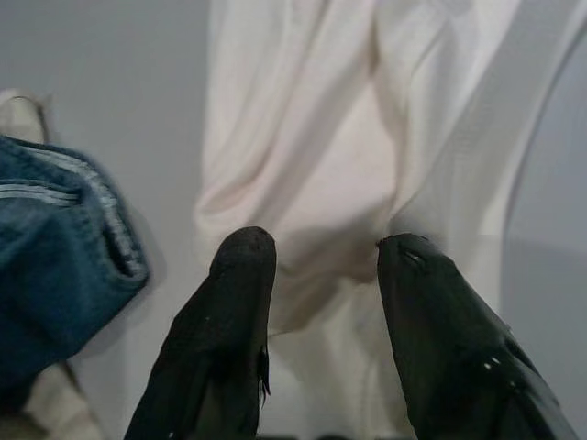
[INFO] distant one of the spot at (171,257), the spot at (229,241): The spot at (171,257)
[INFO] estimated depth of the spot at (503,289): 10.2 centimetres
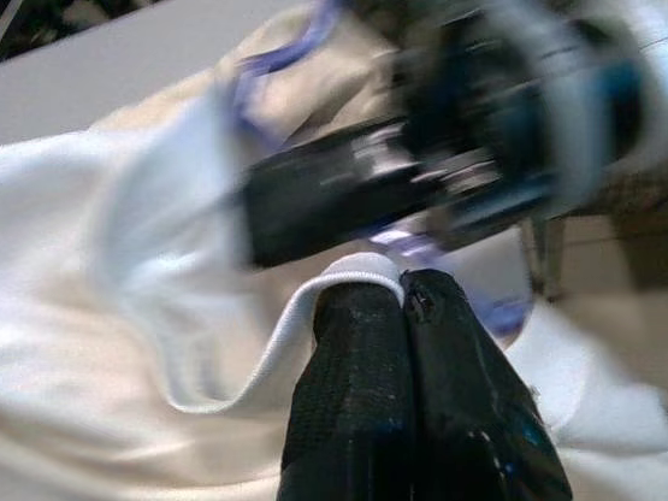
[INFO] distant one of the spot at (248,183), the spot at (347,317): The spot at (248,183)
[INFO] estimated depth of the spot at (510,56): 11.2 centimetres
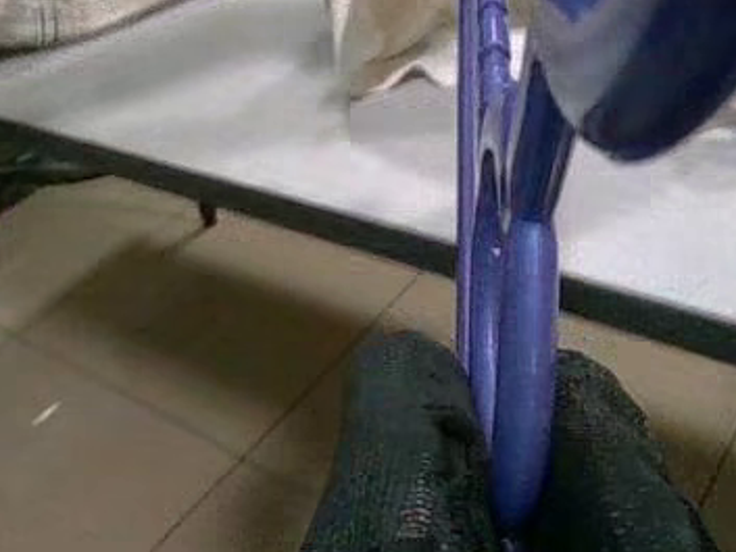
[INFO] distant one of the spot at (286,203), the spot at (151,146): The spot at (151,146)
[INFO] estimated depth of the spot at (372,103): 33.5 centimetres
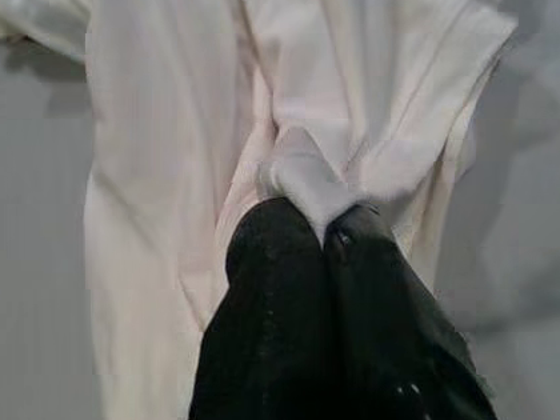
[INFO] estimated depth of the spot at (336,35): 20.4 centimetres
